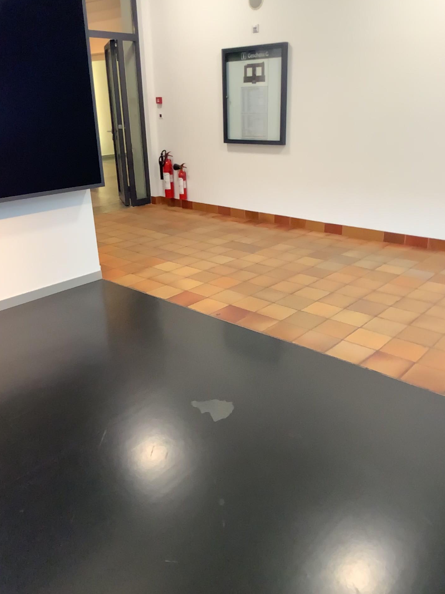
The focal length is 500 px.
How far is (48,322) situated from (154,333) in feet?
2.78

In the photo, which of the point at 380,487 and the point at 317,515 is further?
the point at 380,487

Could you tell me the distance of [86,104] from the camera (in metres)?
3.85

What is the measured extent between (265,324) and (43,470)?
1882mm

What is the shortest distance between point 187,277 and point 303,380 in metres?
1.97

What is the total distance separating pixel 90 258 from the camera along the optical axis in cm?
453

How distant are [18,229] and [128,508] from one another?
2631 millimetres

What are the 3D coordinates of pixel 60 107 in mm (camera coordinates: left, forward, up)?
(1211, 3713, 1414)

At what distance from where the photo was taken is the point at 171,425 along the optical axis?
2.50 m

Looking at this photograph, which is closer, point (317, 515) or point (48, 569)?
point (48, 569)

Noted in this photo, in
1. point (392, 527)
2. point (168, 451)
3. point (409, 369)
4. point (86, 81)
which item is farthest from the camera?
point (86, 81)

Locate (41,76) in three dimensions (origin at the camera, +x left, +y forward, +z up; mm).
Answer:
(1290, 3541, 1568)

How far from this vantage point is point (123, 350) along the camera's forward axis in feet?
10.7

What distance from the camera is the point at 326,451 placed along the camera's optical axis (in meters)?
2.30

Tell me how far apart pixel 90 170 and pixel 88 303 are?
1.07m

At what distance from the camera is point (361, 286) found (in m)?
4.26

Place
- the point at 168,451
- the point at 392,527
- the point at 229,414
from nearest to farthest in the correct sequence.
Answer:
the point at 392,527 → the point at 168,451 → the point at 229,414

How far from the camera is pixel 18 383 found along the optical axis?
9.52 feet

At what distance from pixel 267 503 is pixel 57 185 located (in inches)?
112

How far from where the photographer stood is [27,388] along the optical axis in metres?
2.85

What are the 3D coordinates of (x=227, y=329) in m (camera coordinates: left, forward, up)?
(-0.04, 3.56, -0.23)

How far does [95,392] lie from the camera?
9.17 feet

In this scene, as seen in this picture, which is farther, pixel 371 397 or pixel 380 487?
pixel 371 397
